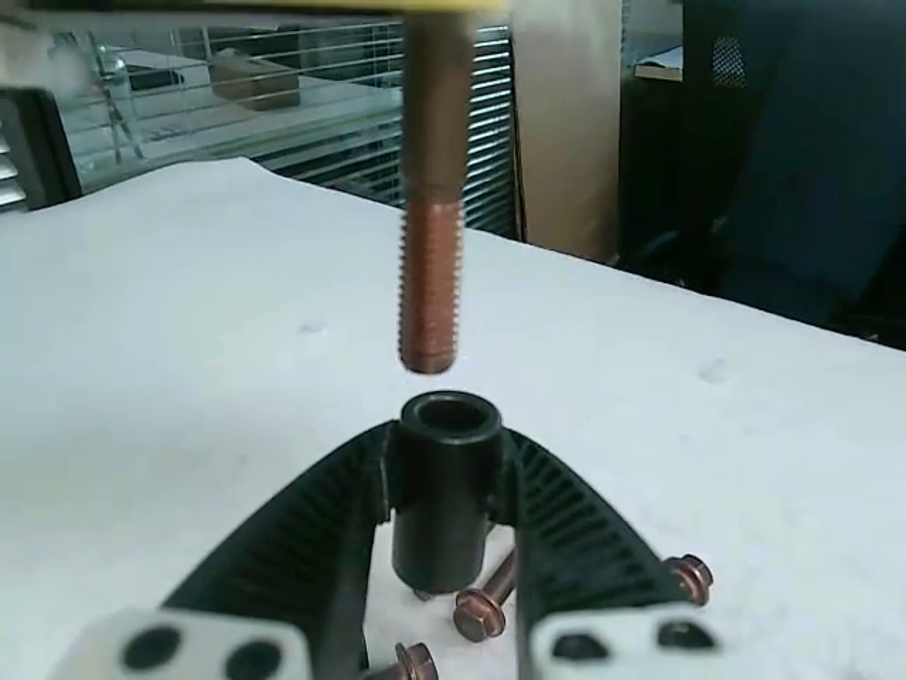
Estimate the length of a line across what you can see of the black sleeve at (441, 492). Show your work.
True size ≈ 1.9 cm
Edges: (399, 482), (492, 505)
Size in pixels = √((492 − 399)² + (505 − 482)²) = 96 px
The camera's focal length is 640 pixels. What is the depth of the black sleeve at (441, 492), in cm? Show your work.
Depth = focal length × true size / size in pixels = 640 × 1.9 / 96 = 12.7 cm
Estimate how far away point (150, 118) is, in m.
0.824
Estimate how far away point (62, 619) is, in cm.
24.9
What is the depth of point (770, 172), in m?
0.597
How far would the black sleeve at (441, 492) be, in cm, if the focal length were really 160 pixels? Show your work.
Depth = focal length × true size / size in pixels = 160 × 1.9 / 96 = 3.2 cm
